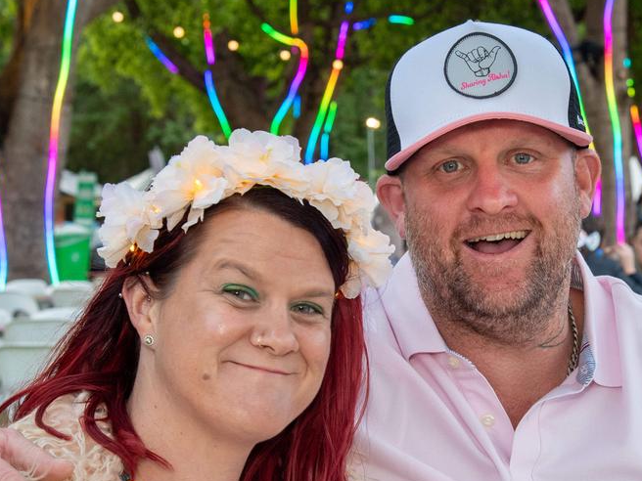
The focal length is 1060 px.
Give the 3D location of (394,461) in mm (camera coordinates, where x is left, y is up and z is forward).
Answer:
(-154, -461, 2177)

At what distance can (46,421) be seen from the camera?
188cm

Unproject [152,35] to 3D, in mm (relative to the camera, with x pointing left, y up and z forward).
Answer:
(2979, 3617, 18936)

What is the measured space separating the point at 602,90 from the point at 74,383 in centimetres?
924

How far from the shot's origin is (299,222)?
6.40ft

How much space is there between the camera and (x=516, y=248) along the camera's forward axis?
7.58 ft

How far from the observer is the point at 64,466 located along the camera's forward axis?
5.73ft

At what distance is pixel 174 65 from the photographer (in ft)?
64.7

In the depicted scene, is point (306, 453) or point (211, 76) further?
point (211, 76)

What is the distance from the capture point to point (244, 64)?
70.9 feet

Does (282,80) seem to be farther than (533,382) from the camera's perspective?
Yes

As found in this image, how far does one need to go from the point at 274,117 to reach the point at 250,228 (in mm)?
17625

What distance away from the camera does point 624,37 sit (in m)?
10.9

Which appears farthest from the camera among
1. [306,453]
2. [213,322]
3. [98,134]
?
[98,134]

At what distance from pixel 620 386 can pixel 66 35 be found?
9.37 meters

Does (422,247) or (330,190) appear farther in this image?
(422,247)

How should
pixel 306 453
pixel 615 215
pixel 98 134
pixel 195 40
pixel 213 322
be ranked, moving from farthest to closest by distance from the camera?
pixel 98 134 → pixel 195 40 → pixel 615 215 → pixel 306 453 → pixel 213 322

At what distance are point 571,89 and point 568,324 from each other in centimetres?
54

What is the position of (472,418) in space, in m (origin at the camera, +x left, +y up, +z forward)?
(-0.32, -0.38, 2.20)

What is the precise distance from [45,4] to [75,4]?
0.96 feet

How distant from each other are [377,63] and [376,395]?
709 inches

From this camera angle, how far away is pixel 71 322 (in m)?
2.13

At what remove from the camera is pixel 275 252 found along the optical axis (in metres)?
1.89
